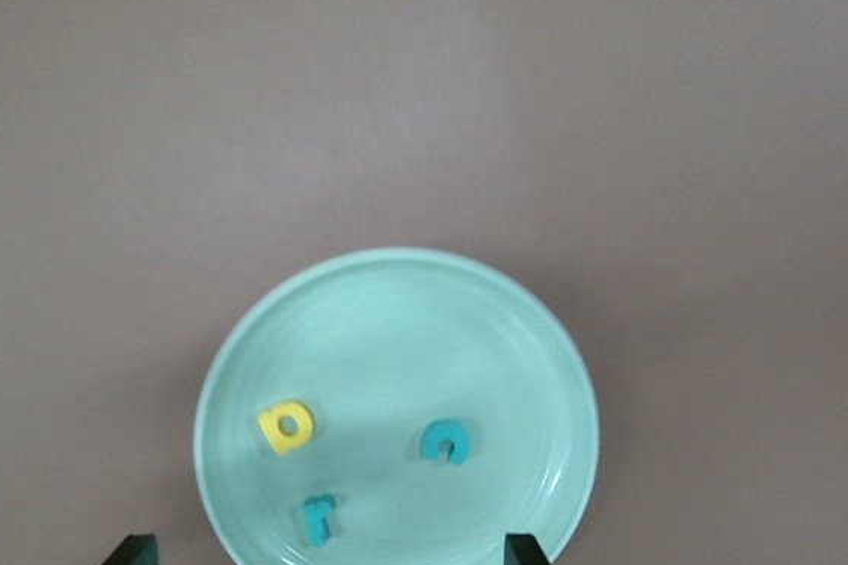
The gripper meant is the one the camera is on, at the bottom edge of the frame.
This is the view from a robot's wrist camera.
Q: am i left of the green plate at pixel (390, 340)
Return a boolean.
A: true
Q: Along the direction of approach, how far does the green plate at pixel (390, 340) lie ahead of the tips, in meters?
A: Around 0.138 meters to go.
